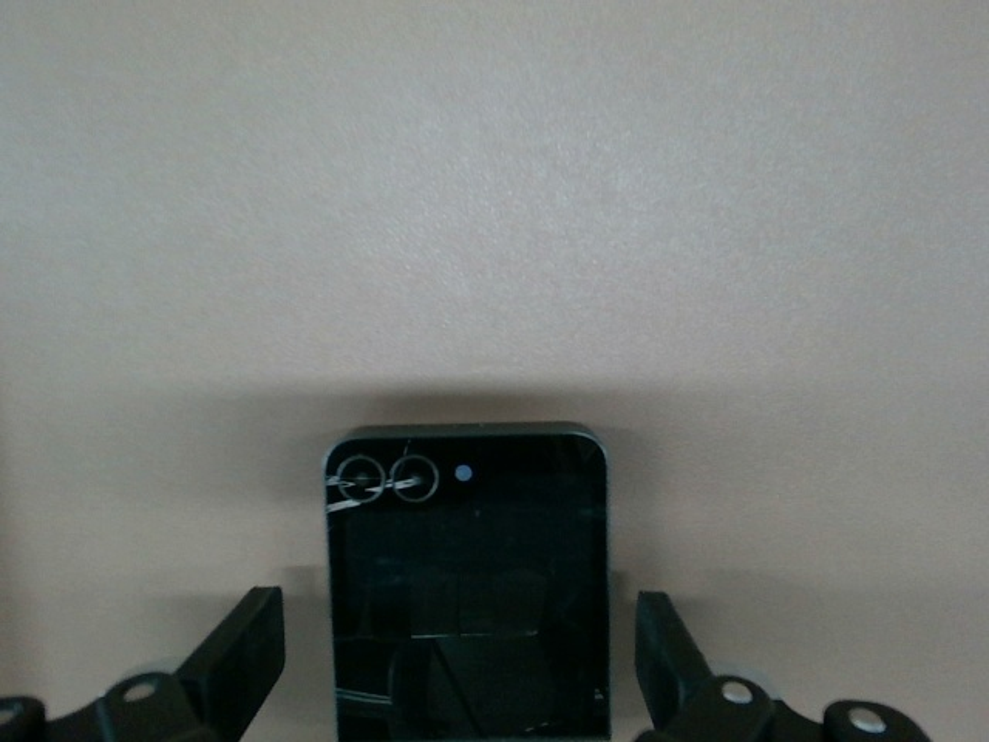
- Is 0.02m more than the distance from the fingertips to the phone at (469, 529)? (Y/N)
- N
